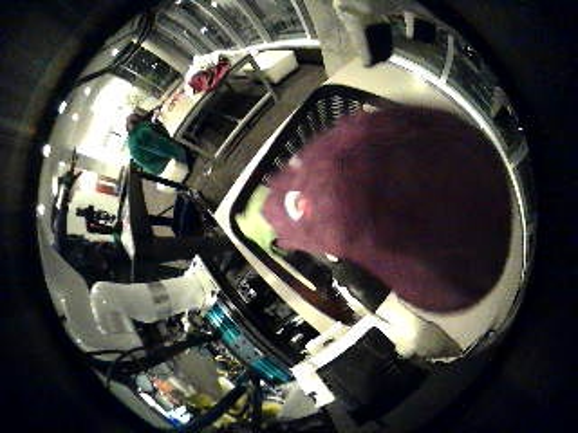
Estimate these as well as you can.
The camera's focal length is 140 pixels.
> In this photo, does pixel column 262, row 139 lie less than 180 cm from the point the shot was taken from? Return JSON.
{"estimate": true}
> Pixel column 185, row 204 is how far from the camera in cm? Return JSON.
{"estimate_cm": 101.3}
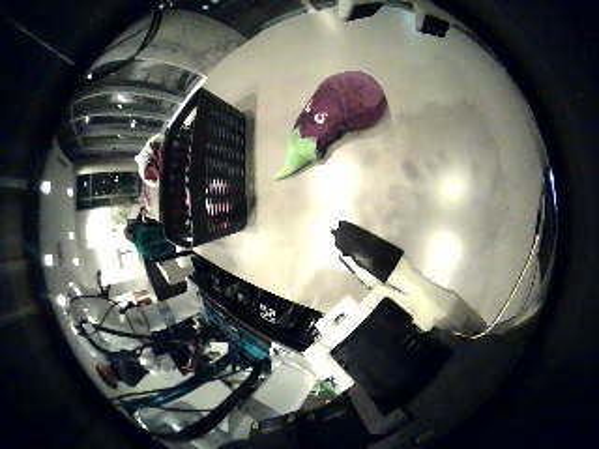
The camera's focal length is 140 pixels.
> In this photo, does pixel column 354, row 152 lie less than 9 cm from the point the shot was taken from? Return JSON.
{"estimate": false}
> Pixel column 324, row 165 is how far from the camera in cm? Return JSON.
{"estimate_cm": 22.7}
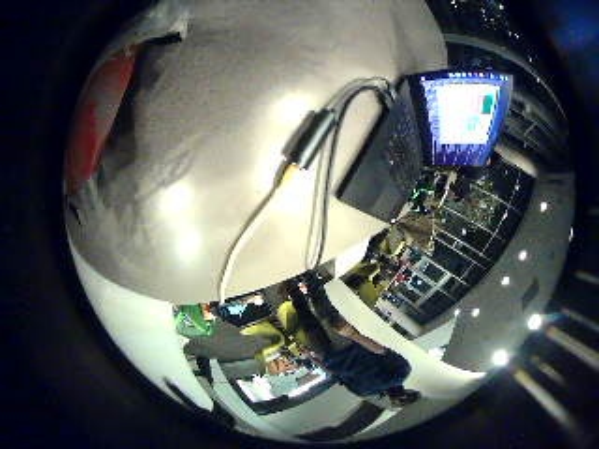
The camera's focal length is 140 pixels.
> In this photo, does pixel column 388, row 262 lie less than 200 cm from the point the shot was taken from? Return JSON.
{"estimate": false}
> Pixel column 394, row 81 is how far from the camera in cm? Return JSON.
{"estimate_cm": 18.6}
